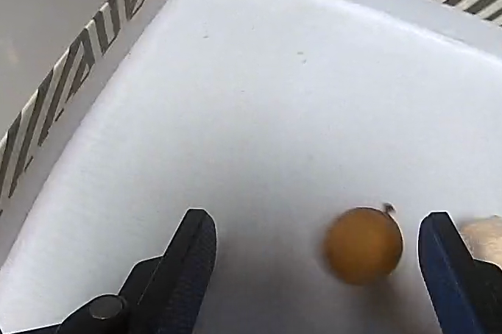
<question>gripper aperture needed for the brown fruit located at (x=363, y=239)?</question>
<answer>26 millimetres</answer>
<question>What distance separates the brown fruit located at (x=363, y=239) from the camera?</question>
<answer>137 millimetres</answer>
